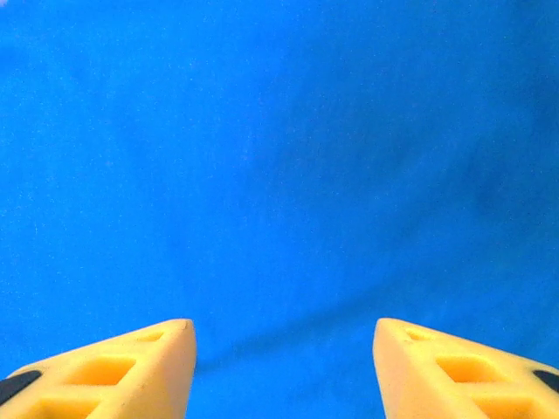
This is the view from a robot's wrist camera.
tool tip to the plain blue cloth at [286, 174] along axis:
3.3 inches
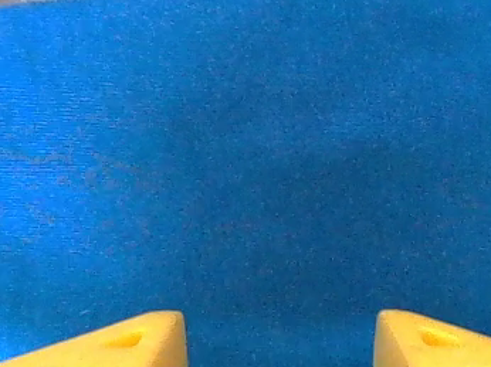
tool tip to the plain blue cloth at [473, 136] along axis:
0.6 inches
